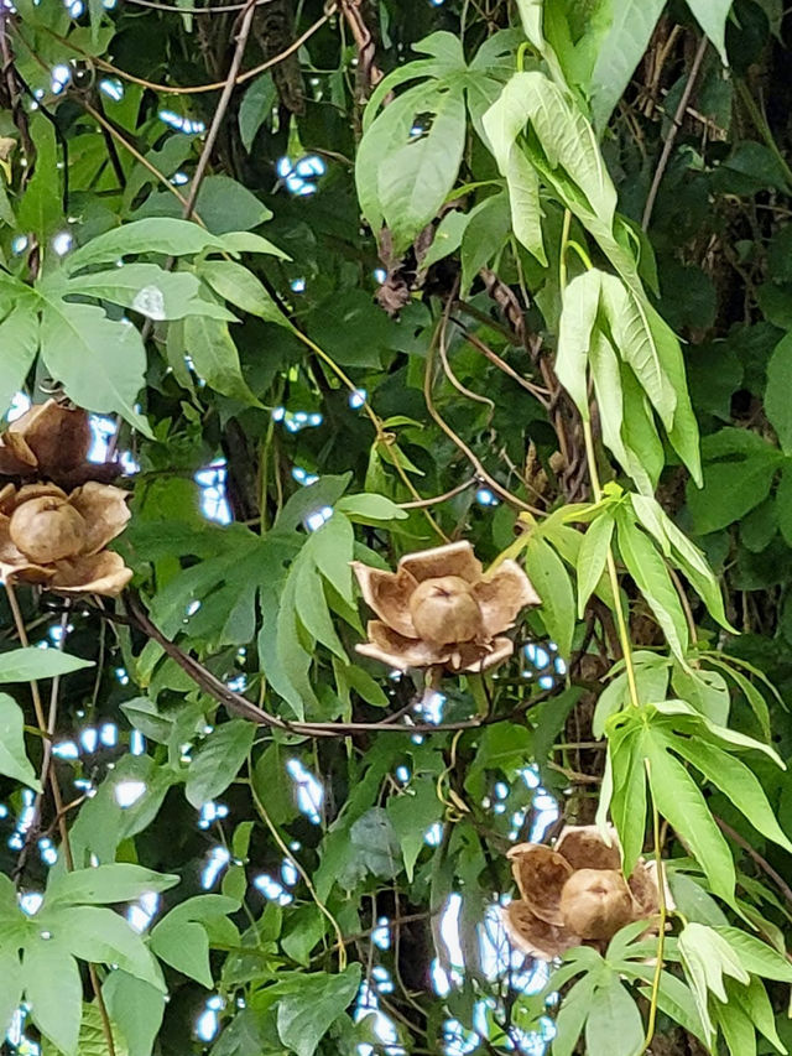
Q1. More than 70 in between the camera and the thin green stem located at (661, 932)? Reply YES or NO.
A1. NO.

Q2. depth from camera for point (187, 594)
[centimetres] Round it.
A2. Approx. 136 cm.

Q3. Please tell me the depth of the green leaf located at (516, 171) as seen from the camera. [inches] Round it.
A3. Approx. 38 in.

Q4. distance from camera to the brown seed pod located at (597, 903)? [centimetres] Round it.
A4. Approx. 110 cm.

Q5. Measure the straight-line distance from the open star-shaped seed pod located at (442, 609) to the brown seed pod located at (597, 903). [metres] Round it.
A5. Approx. 0.18 m.

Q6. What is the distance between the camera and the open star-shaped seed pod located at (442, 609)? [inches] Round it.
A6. Approx. 41 in.

